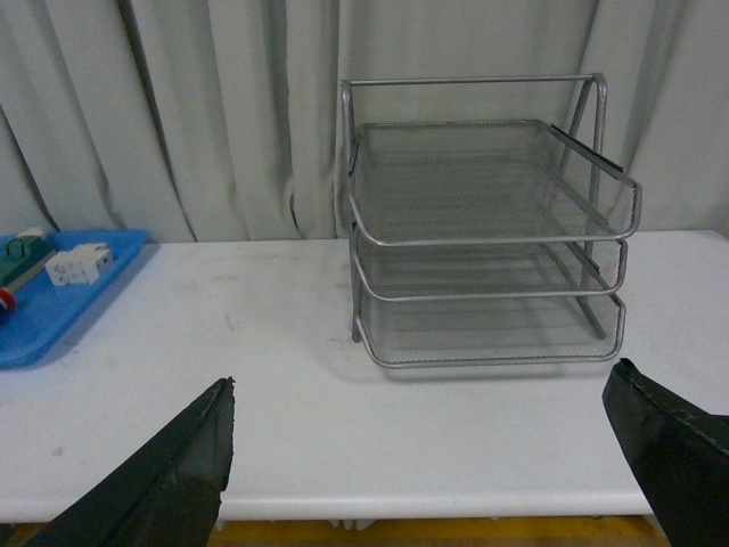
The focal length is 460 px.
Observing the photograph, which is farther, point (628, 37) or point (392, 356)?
point (628, 37)

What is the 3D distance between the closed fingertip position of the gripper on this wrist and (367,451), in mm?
329

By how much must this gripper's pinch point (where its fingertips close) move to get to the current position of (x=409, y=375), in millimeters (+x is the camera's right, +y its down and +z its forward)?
(39, 79, 379)

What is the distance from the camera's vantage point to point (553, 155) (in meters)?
0.672

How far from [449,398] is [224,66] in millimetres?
493

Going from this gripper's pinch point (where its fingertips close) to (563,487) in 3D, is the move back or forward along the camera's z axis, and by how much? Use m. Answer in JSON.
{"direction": "forward", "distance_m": 0.266}

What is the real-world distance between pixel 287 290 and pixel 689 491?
580 mm

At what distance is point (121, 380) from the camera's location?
490mm

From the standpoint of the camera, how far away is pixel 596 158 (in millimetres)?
491

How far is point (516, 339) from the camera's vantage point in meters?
0.522

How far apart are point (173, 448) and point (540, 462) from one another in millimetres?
380

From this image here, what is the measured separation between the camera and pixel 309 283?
640 mm

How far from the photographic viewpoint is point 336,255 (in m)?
0.703

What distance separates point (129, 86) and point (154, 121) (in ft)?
0.184

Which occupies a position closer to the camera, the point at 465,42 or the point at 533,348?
the point at 533,348

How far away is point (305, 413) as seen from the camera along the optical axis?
44.1 cm

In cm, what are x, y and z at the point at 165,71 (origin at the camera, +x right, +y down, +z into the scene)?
(-26.5, -27.6, 59.7)

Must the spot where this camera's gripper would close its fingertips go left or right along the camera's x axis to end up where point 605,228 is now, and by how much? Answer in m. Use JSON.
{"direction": "right", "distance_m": 0.215}

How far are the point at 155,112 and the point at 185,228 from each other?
0.184 m

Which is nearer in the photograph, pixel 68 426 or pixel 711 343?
pixel 68 426

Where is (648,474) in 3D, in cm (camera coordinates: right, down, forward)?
(5.0, 3.5, 7.9)

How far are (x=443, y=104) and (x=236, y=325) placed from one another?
0.429m

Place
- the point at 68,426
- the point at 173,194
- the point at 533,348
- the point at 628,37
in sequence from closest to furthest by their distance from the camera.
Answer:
1. the point at 68,426
2. the point at 533,348
3. the point at 628,37
4. the point at 173,194

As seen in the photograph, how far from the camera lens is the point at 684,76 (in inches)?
23.75

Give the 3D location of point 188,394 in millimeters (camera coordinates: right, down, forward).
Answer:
(-183, 120, 469)

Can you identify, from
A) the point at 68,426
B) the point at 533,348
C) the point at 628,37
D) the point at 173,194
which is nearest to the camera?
the point at 68,426

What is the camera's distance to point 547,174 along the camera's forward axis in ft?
2.239
